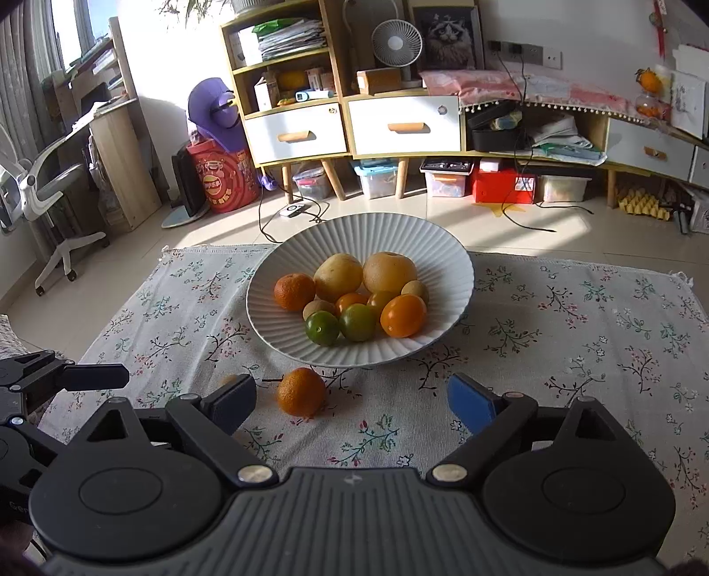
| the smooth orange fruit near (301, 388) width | 3.4 cm |
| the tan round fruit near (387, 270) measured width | 4.6 cm |
